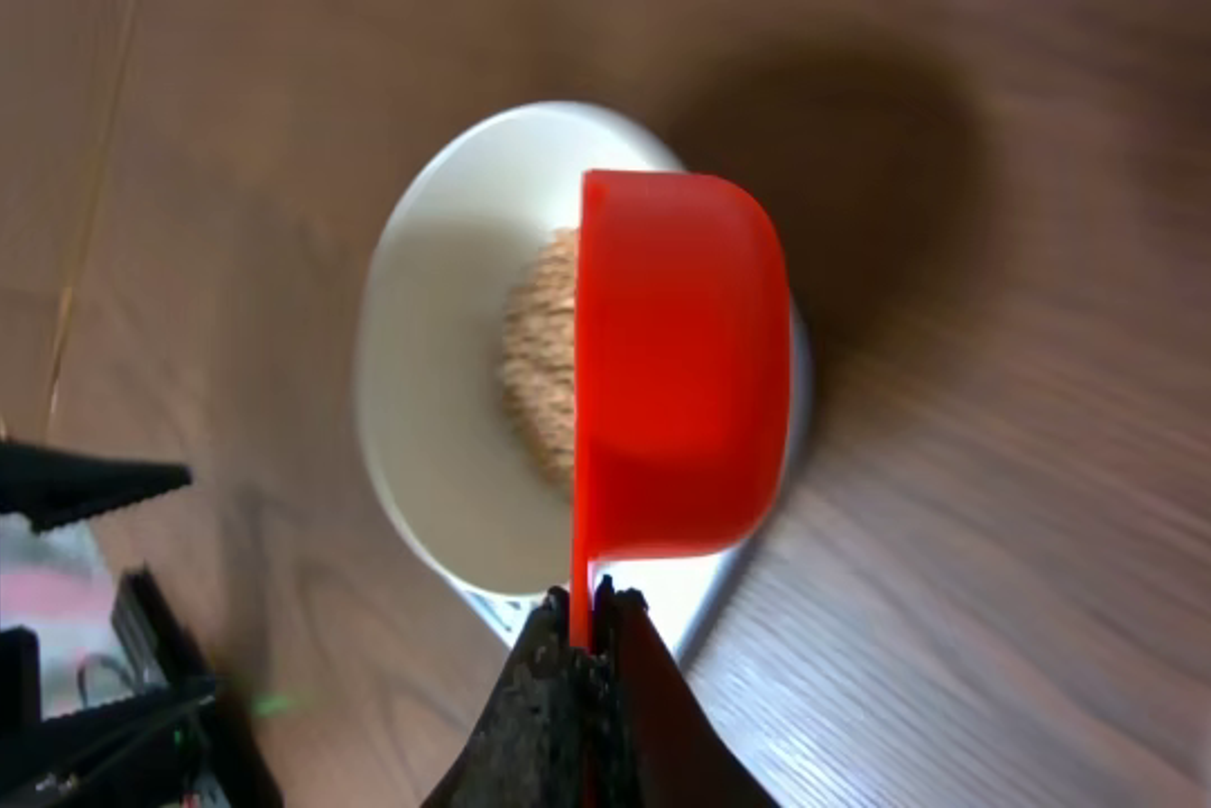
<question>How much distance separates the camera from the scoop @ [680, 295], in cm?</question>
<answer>It's about 9.4 centimeters away.</answer>
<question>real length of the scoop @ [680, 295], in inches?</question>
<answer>Roughly 2.1 inches.</answer>
